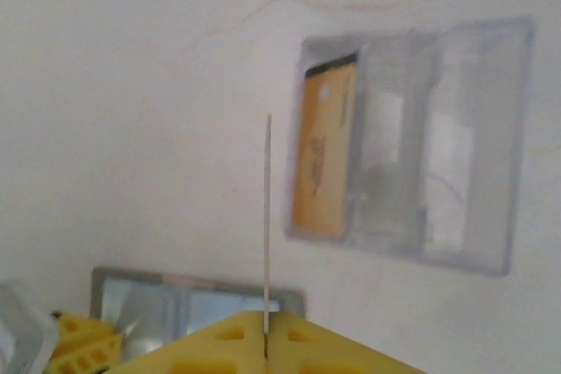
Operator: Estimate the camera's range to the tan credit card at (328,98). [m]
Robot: 0.247 m.
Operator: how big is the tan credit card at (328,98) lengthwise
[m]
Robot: 0.096 m.
